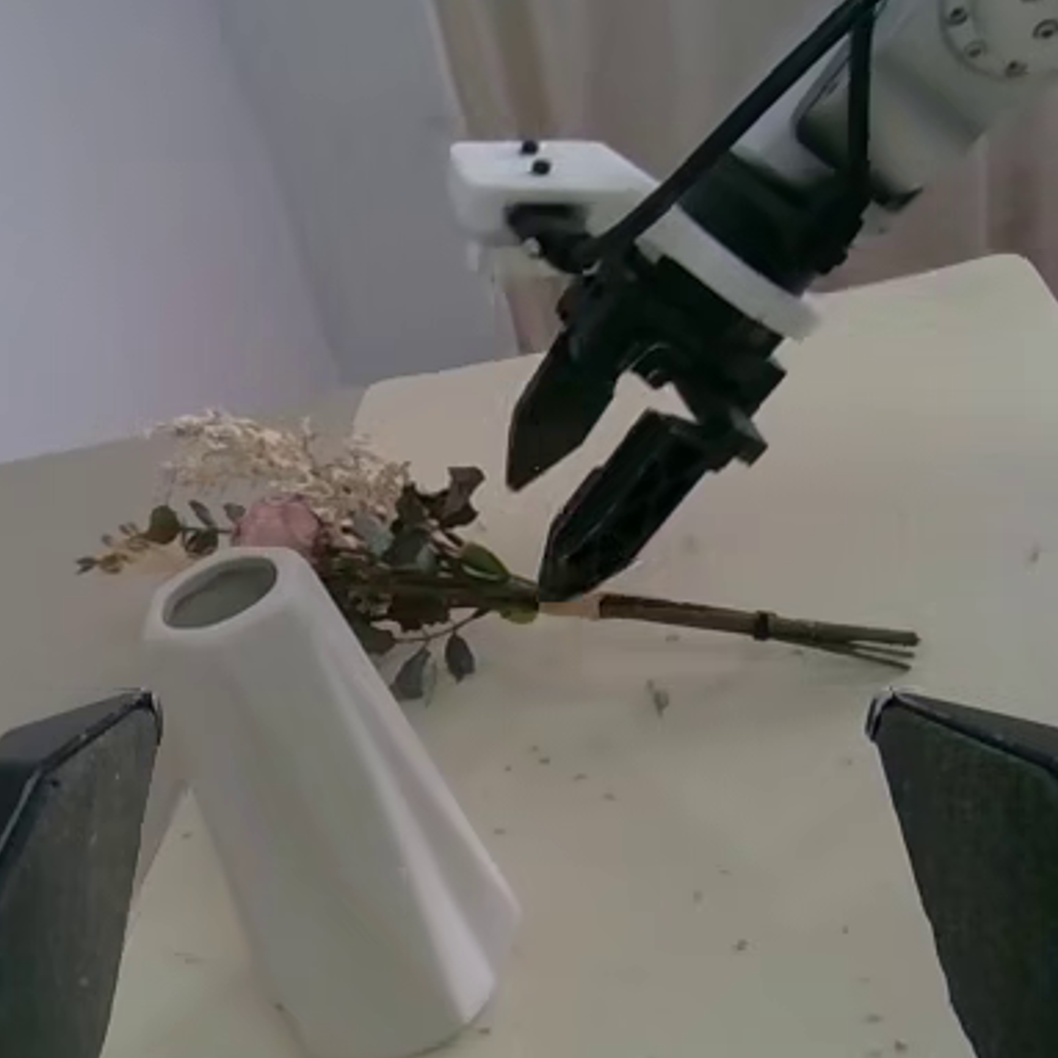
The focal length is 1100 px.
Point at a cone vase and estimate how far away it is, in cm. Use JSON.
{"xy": [330, 816], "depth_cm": 27.8}
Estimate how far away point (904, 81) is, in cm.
31.1
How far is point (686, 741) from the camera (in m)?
0.381
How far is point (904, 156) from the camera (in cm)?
32.2
